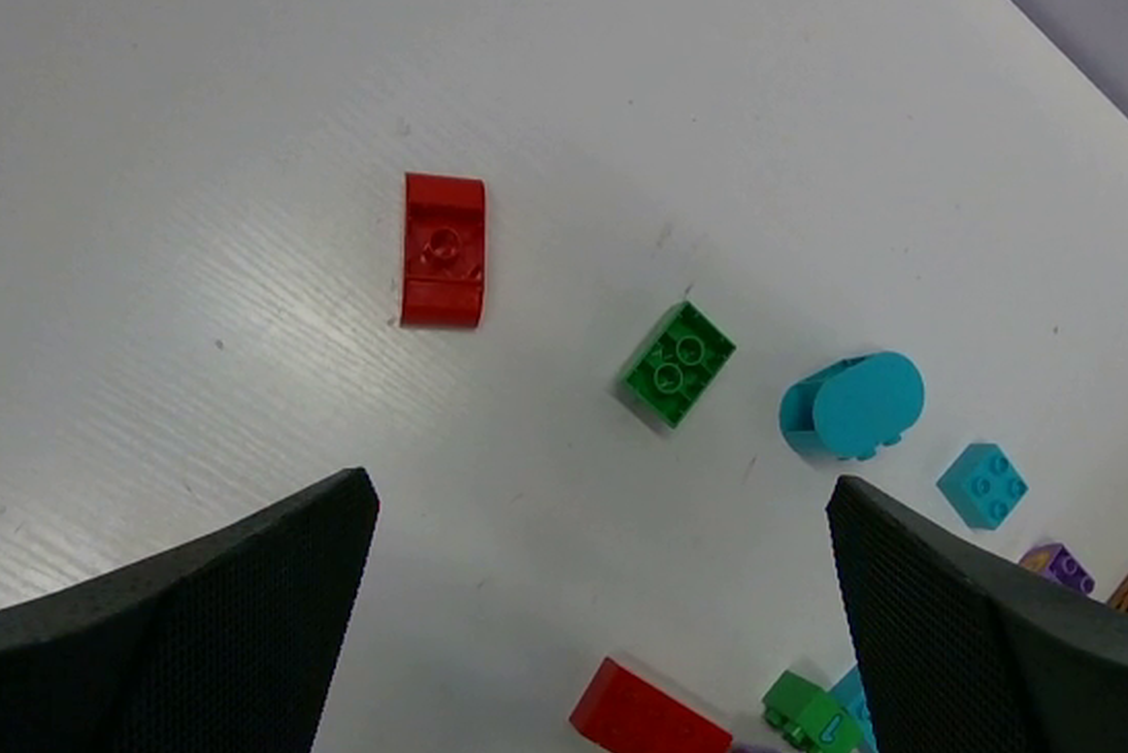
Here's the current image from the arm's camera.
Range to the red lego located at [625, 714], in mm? 333 mm
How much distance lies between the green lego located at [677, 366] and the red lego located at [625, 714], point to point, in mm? 146 mm
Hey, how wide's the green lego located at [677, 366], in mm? 46 mm
